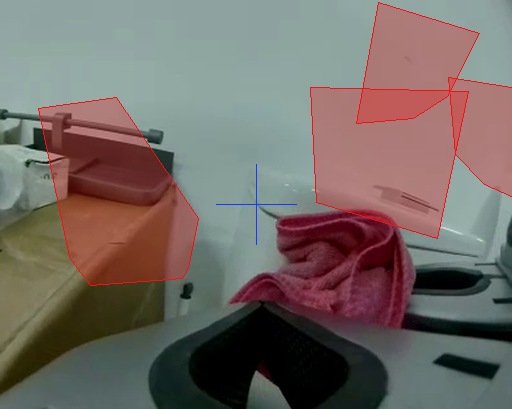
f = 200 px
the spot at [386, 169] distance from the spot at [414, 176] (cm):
9.5
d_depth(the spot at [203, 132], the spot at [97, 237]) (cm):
17.1
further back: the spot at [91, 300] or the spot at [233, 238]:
spot at [233, 238]
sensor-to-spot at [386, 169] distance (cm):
36.6
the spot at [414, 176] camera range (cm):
38.3
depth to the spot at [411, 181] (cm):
38.5
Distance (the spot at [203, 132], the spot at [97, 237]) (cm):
22.5
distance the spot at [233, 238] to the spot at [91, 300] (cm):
26.6
